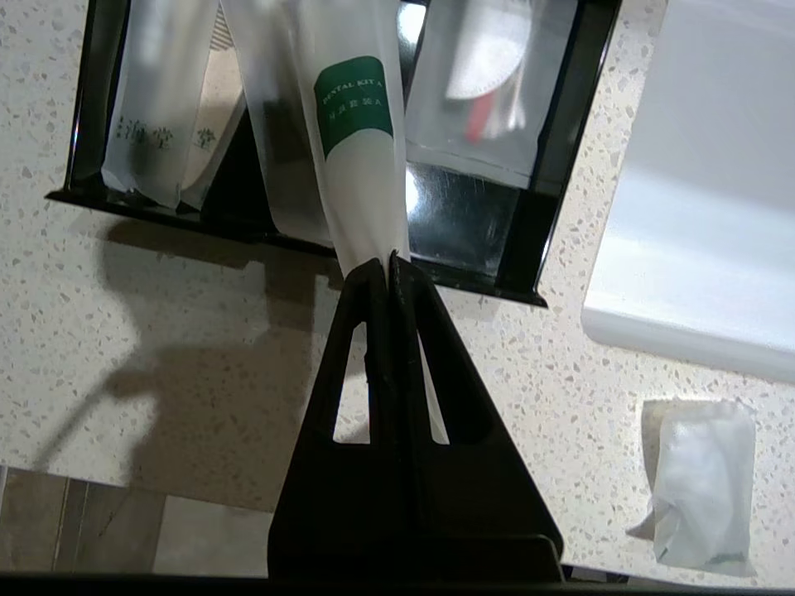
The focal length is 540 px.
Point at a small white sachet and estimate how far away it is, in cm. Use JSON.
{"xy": [701, 480], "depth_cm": 27.4}
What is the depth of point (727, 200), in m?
0.37
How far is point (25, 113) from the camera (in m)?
0.26
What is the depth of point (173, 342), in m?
0.28
